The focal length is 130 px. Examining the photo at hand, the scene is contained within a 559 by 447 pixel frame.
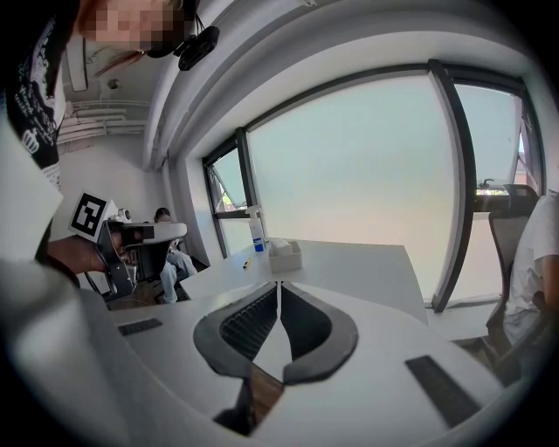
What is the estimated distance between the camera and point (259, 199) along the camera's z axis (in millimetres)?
1325

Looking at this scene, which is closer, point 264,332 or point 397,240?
point 264,332

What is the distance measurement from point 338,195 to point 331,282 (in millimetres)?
669

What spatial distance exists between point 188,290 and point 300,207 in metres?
0.928

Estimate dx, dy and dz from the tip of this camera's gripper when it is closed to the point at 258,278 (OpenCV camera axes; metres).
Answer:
(-0.072, 0.157, 0.352)

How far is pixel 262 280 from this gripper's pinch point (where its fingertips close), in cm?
37.3

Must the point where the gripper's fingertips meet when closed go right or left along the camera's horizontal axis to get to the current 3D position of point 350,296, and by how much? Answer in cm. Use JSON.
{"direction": "right", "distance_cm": 19.4}

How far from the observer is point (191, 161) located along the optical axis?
157.5 centimetres

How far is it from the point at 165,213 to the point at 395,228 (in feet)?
7.256

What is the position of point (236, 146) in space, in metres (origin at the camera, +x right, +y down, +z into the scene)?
(-0.465, -0.801, 1.269)

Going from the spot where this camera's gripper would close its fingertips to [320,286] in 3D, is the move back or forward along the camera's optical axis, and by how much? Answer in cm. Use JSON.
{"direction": "forward", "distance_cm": 25.6}

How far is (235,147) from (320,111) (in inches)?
37.01

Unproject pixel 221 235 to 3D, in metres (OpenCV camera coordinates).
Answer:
(-0.898, 0.222, 1.933)

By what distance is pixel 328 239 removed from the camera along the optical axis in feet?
3.297

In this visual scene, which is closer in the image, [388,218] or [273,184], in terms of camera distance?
[388,218]

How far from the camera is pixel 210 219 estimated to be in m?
1.837

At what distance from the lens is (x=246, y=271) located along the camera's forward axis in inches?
20.30

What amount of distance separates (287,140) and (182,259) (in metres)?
1.646

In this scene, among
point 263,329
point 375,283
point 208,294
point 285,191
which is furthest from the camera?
point 285,191

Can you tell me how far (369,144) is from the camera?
654 millimetres

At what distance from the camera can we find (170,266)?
116.8 cm

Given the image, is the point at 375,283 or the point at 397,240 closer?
the point at 375,283

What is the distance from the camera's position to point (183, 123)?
1.091 metres

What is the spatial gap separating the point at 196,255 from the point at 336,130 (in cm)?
284.0

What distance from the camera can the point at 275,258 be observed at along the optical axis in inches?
18.45

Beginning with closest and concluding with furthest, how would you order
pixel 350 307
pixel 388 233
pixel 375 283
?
pixel 350 307, pixel 375 283, pixel 388 233

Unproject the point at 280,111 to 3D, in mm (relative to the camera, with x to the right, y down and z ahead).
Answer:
(9, -887, 889)
